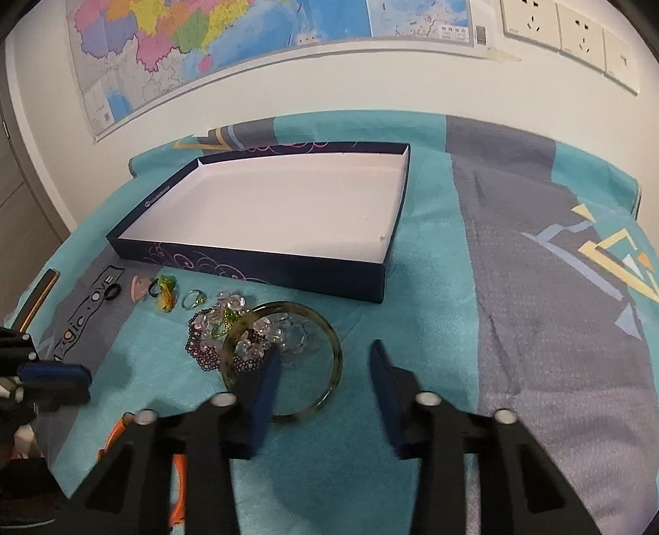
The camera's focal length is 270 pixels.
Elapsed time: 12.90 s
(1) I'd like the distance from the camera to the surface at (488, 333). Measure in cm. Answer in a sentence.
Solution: The surface at (488, 333) is at a depth of 12.8 cm.
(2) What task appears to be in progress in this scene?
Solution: Jewellery appears to be in the process of being sorted or placed into a box.
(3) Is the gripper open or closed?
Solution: The gripper is open.
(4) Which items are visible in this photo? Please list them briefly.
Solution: Open box, bangle, beaded jewellery, rings, map, wall sockets, patterned cloth, gripper
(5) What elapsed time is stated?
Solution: The stated elapsed time is 12.90 s.
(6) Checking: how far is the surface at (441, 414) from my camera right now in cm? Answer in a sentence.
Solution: The surface at (441, 414) has a depth from the camera of 6.6 cm.
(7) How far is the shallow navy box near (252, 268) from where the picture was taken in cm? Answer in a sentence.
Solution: Looking through the camera, the shallow navy box near (252, 268) is about 16.9 cm away.
